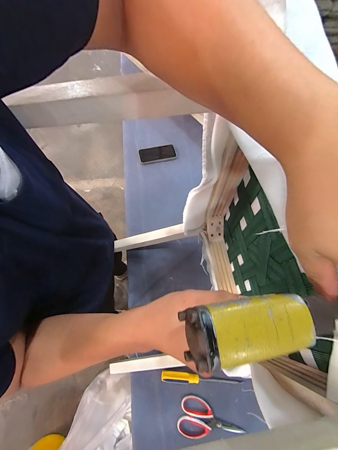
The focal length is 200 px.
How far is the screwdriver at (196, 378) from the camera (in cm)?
59.2
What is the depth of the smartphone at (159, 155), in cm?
86.7
